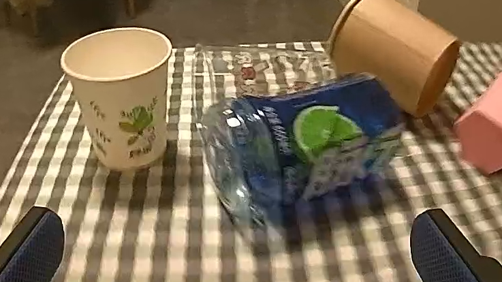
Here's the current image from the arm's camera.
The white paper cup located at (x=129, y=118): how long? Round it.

About 4 in.

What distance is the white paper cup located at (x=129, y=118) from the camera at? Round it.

About 10 in.

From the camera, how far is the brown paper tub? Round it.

About 12 in.

